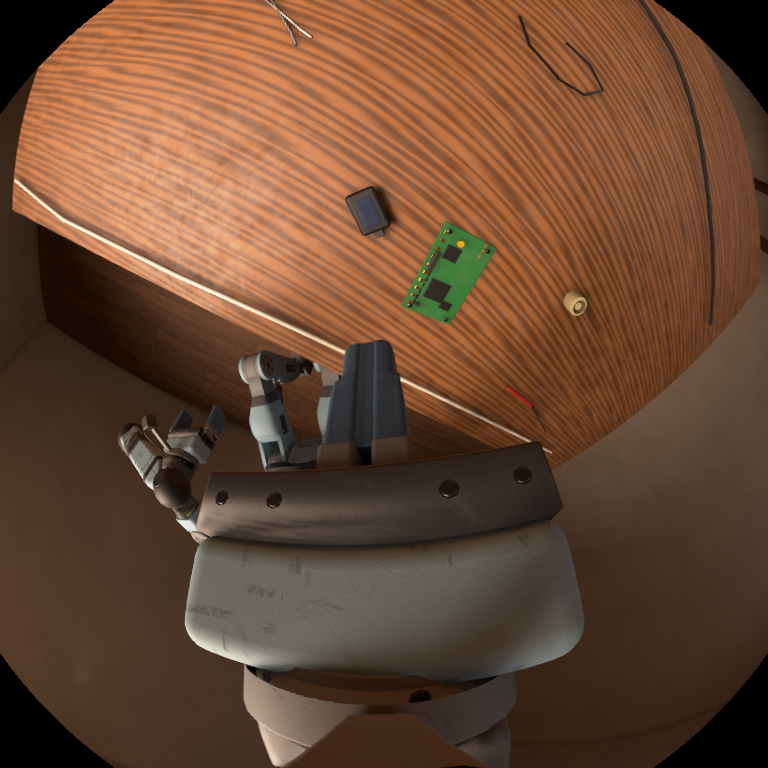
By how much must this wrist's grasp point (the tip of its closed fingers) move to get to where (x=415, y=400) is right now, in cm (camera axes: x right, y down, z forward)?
(10.0, 5.5, 72.7)

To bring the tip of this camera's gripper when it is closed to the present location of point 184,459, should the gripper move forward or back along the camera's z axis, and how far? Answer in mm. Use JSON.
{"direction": "forward", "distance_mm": 289}

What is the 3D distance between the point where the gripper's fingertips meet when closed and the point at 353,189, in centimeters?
48.4

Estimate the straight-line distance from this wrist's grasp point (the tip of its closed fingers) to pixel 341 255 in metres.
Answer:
0.496

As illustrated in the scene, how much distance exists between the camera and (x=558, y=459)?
1.203m

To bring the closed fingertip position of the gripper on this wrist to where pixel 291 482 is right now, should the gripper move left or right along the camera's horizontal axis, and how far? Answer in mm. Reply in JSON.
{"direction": "left", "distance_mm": 20}

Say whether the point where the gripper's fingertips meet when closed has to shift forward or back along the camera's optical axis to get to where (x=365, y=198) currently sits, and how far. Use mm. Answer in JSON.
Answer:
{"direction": "forward", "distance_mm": 305}

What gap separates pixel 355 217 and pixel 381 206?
0.053 metres

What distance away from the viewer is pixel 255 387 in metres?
1.115

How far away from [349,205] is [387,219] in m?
0.077

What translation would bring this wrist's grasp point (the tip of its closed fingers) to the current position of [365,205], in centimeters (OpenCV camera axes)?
(-3.0, -32.2, 31.5)

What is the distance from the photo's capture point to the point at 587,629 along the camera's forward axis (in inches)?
45.65

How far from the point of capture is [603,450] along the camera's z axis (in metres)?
1.847

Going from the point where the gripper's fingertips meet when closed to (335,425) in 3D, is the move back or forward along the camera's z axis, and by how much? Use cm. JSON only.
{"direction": "back", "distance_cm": 4.4}

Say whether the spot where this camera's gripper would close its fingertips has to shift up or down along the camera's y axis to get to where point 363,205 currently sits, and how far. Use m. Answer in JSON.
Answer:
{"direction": "up", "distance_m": 0.322}

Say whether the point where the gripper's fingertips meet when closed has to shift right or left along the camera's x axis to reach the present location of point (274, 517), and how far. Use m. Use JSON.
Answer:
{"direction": "left", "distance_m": 0.023}

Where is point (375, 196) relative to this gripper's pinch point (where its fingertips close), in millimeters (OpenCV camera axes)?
(-12, -337, 306)

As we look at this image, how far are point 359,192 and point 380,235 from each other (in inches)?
3.85

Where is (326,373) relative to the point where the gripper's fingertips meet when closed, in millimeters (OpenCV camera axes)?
(-219, -36, 948)

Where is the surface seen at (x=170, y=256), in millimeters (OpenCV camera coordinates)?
(-512, -306, 493)
